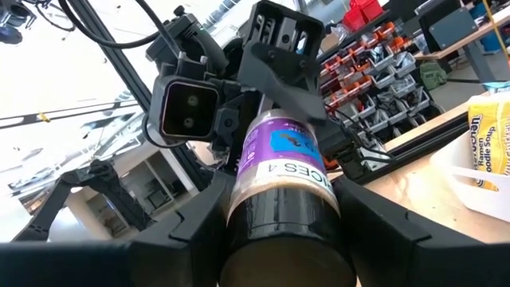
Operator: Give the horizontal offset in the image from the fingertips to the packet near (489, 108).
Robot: right by 30.4 centimetres
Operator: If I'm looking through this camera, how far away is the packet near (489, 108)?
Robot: approx. 34.4 centimetres
